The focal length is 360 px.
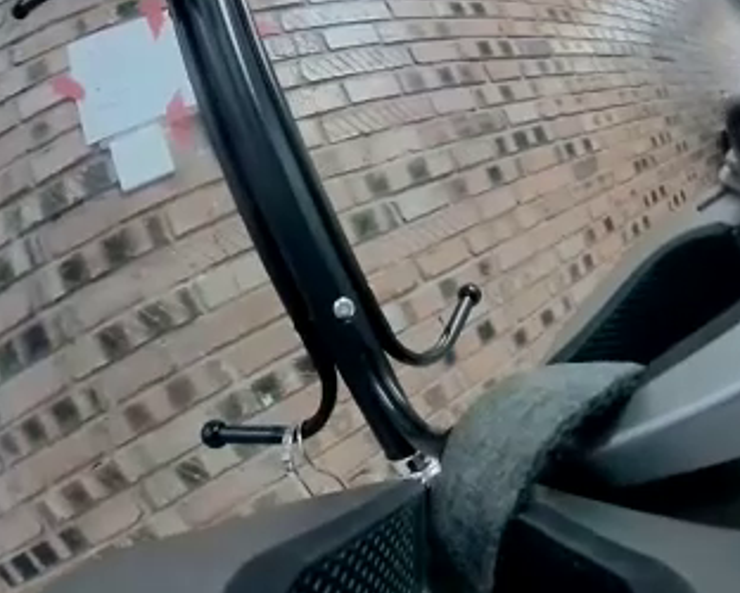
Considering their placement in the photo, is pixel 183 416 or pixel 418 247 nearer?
pixel 183 416

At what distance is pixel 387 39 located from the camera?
655mm

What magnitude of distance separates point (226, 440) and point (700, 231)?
310 mm

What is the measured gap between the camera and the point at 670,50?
1076 mm

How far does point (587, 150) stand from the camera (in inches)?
32.89

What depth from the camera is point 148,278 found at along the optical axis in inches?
20.77

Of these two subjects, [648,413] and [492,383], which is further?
[492,383]

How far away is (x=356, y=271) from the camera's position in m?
0.235

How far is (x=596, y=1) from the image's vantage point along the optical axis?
0.903 meters

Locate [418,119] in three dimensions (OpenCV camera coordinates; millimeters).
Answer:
(87, -355, 673)

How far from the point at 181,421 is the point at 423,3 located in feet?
3.140

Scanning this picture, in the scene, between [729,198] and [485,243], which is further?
[485,243]

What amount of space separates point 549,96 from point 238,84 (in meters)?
0.896

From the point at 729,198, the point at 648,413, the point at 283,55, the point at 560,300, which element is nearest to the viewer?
the point at 648,413

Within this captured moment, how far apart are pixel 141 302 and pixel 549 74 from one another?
1.054 meters

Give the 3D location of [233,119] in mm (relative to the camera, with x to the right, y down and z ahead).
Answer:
(-85, -106, 206)

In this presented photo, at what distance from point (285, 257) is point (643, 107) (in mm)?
1408

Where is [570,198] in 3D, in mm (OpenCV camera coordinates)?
(504, -261, 805)

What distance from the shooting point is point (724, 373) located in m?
0.059

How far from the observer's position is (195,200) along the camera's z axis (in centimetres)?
55.1

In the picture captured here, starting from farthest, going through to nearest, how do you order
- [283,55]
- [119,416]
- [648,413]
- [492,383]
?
[492,383] → [283,55] → [119,416] → [648,413]

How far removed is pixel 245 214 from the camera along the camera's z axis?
0.219 meters

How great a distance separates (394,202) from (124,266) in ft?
1.508
